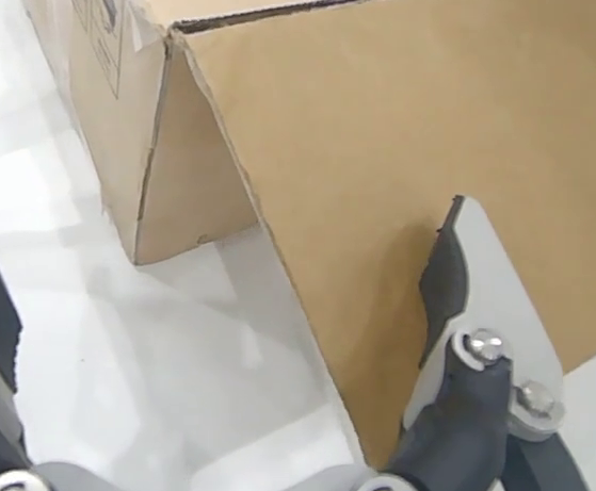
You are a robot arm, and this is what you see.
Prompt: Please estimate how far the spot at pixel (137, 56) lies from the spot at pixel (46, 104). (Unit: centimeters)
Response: 17 centimeters

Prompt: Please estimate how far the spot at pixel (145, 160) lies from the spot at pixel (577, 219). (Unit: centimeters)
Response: 14 centimeters

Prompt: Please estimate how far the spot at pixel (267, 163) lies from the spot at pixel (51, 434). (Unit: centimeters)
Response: 17 centimeters

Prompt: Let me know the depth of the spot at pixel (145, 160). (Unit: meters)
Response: 0.18 meters

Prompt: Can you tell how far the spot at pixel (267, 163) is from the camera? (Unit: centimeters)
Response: 13 centimeters

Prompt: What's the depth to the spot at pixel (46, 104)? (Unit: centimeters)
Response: 29 centimeters

